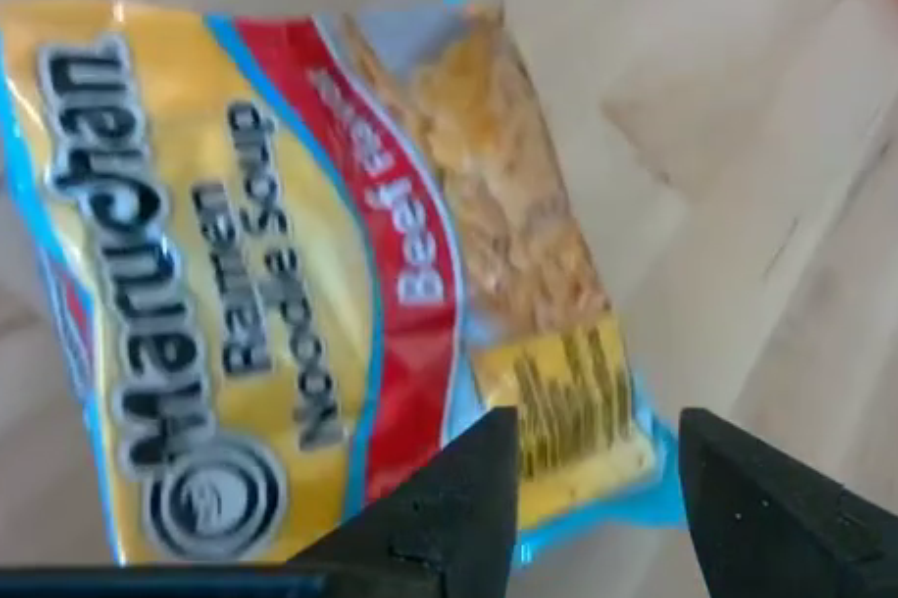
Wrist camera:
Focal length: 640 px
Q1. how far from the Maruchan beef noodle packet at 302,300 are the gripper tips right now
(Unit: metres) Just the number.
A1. 0.058

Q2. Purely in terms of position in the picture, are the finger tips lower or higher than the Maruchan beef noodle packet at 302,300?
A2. lower

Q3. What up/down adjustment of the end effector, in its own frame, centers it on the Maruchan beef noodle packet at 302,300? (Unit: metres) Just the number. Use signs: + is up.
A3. 0.020

